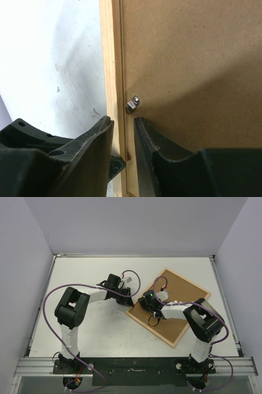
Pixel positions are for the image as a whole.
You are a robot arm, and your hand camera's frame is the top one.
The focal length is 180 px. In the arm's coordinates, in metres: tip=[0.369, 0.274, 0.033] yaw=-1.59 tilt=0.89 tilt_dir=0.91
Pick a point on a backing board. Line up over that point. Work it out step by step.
Backing board: at (221, 61)
Spot straight below the gripper: (132, 115)
Error right in the image ≈ 0.064 m
Error up in the image ≈ 0.056 m
Image right, in the arm's axes = (cos(yaw), sin(yaw)) = (cos(-1.59), sin(-1.59)) = (-0.019, -1.000)
Image up, in the arm's axes = (-sin(yaw), cos(yaw)) = (1.000, -0.019)
Move = error right · image right + error up · image up = 0.064 · (-0.019, -1.000) + 0.056 · (1.000, -0.019) = (0.055, -0.065) m
New position = tip + move = (0.369, 0.274) + (0.055, -0.065) = (0.424, 0.209) m
Length of the move = √(0.055² + (-0.065)²) = 0.085 m
Lined up before the move (within 0.02 m)? 0.085 ≥ 0.02, so no
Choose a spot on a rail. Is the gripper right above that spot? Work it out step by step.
Rail: at (110, 61)
Spot straight below the gripper: (132, 115)
Error right in the image ≈ -0.023 m
Error up in the image ≈ 0.045 m
Image right, in the arm's axes = (cos(yaw), sin(yaw)) = (cos(-1.59), sin(-1.59)) = (-0.019, -1.000)
Image up, in the arm's axes = (-sin(yaw), cos(yaw)) = (1.000, -0.019)
Move = error right · image right + error up · image up = -0.023 · (-0.019, -1.000) + 0.045 · (1.000, -0.019) = (0.045, 0.022) m
New position = tip + move = (0.369, 0.274) + (0.045, 0.022) = (0.414, 0.296) m
Length of the move = √(0.045² + 0.022²) = 0.050 m
Lined up (within 0.02 m)? 0.050 ≥ 0.02, so no
